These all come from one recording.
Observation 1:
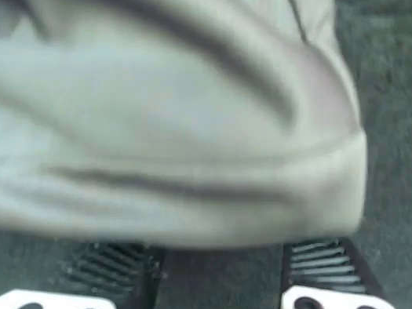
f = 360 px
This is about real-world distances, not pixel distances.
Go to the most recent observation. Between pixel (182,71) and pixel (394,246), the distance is 10.8 cm.
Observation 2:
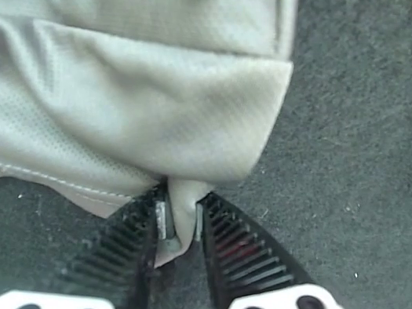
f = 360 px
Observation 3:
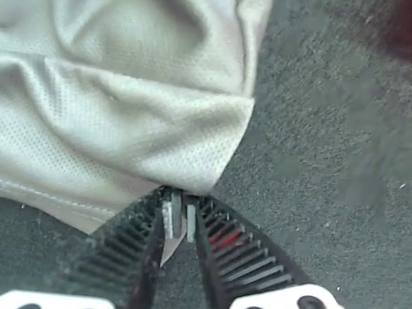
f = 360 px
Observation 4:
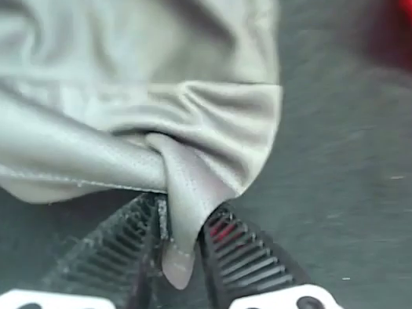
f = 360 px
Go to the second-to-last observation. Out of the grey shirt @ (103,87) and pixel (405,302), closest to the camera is the grey shirt @ (103,87).
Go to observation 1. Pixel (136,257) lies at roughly 10.8 cm from the camera.
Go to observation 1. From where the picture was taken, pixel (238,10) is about 12.3 cm away.
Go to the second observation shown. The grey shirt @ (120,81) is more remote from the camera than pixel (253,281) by 3.3 cm.
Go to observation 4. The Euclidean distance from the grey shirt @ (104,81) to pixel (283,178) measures 10.0 cm.
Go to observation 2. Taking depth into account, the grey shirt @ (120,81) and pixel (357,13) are 8.3 cm apart.
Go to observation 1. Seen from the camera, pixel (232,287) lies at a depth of 15.7 cm.
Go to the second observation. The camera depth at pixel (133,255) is 9.6 cm.
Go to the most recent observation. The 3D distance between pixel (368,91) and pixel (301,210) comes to 6.8 cm.
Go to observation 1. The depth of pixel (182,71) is 13.4 cm.
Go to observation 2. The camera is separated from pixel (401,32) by 12.1 cm.
